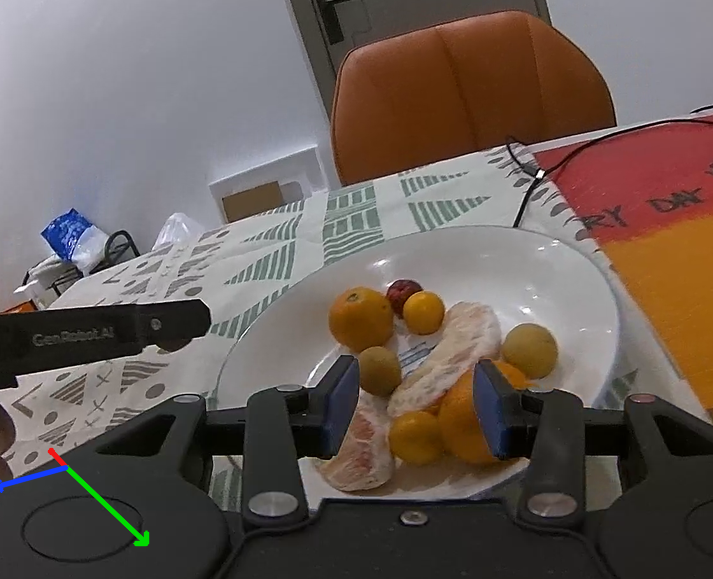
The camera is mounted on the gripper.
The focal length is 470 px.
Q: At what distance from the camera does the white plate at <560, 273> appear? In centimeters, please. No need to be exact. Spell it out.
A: Twenty-four centimetres.
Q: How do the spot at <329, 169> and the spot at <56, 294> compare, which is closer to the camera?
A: The spot at <329, 169>.
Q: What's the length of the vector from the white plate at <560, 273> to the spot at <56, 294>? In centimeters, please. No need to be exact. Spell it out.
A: Two hundred forty-three centimetres.
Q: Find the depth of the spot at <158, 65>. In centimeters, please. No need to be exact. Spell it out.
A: One hundred fifty-six centimetres.
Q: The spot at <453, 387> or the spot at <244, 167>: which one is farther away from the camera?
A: The spot at <244, 167>.
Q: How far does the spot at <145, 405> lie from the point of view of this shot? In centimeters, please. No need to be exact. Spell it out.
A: Thirty-two centimetres.
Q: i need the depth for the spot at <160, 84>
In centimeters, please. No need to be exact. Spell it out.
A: One hundred sixty centimetres.
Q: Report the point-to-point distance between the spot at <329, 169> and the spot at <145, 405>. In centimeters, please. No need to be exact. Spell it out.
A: One hundred fifty-two centimetres.
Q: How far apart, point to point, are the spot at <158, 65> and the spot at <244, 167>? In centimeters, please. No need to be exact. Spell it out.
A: Fifty-four centimetres.
